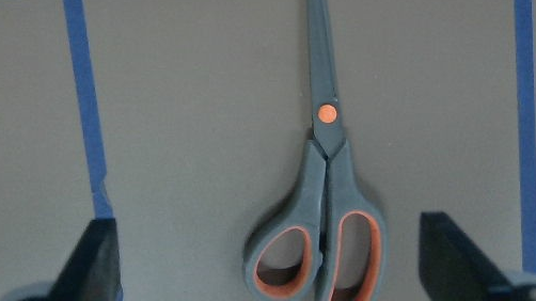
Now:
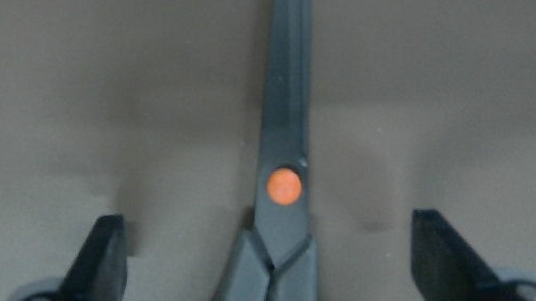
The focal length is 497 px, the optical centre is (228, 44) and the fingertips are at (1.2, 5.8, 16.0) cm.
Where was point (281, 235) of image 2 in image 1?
[329, 139]
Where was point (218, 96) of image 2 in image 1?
[284, 71]
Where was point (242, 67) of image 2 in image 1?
[295, 53]
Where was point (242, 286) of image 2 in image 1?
[312, 169]
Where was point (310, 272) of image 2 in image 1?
[347, 158]
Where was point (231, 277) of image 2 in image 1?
[305, 165]
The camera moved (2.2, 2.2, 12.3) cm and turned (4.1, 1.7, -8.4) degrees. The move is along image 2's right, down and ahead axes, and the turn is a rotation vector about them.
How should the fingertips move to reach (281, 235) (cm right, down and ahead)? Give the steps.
Match in image 1: (329, 139)
Lens distortion: small
Corrected for the turn = (329, 139) rotated by (-4.1, -1.7, 8.4) degrees = (298, 189)
Shift in y = 189 - 235 = -46 px
Pixels from centre = 189 - 44 = 145 px
Depth = (focal length * move down - pixels from centre * move ahead) / shift = (497 * 2.2 - 145 * 12.3) / (-46) = (1093.4 - 1783.5) / (-46) = -690.1 / (-46) = 15.0 cm
Right of the camera = (x - centre x) * depth / focal length = (281 - 228) * 15.0 / 497 = 1.6 cm
Down from the camera = (y - centre y) * depth / focal length = (235 - 44) * 15.0 / 497 = 5.8 cm
Offset = (right, down, depth) - fingertips = (1.6, 5.8, 15.0) - (1.2, 5.8, 16.0) = (0.4, 0.0, -1.0) cm
Would the fingertips close on that exact spot? yes
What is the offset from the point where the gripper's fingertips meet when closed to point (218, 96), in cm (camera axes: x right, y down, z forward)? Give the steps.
Match in image 1: (284, 71)
Lens distortion: small
Corrected for the turn = (284, 71) rotated by (-4.1, -1.7, 8.4) degrees = (262, 113)
Shift in x = 262 - 218 = 44 px
Pixels from centre = 262 - 228 = 34 px
Depth = (focal length * move right - pixels from centre * move ahead) / shift = (497 * 2.2 - 34 * 12.3) / 44 = (1093.4 - 418.2) / 44 = 675.2 / 44 = 15.3 cm
Right of the camera = (x - centre x) * depth / focal length = (218 - 228) * 15.3 / 497 = -0.3 cm
Down from the camera = (y - centre y) * depth / focal length = (96 - 44) * 15.3 / 497 = 1.6 cm
Offset = (right, down, depth) - fingertips = (-0.3, 1.6, 15.3) - (1.2, 5.8, 16.0) = (-1.5, -4.2, -0.7) cm
Would the fingertips close on that exact spot? no
